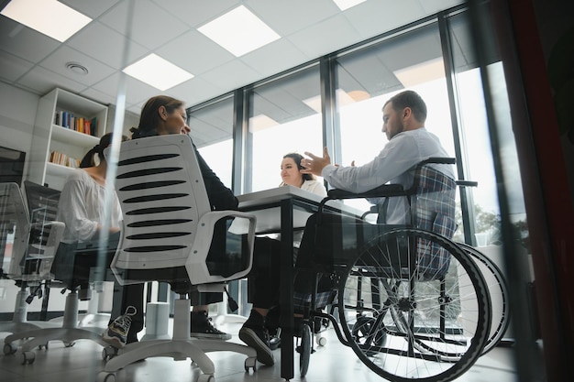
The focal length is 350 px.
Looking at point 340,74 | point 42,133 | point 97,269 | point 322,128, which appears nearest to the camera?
point 42,133

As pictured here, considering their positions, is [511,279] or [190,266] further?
[190,266]

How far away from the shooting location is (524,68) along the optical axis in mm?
689

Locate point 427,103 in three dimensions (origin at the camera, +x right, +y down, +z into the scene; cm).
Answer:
(46, -29, 114)

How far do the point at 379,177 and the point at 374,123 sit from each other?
0.22 m

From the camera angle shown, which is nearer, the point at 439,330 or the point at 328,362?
the point at 439,330

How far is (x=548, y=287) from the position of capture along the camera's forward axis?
568 millimetres

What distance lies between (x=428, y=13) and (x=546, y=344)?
1431 millimetres

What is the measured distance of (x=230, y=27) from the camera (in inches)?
102

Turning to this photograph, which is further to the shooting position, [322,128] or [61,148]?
[322,128]

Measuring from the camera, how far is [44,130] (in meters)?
1.23

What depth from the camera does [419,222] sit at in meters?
1.09

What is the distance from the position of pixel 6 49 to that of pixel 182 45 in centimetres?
132

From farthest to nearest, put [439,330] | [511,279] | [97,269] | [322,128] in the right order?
[322,128]
[97,269]
[439,330]
[511,279]

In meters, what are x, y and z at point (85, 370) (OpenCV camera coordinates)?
(-0.72, 0.64, 1.25)

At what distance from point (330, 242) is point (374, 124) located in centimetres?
47

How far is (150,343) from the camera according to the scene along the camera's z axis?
1388 mm

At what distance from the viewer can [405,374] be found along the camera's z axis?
104 centimetres

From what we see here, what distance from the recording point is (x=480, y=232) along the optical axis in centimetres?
71

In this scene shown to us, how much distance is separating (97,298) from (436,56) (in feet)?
5.46

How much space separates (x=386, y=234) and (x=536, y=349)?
2.02 feet

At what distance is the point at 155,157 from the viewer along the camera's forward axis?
1.42 meters

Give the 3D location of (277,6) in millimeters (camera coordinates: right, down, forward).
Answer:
(-72, -1377, 2619)
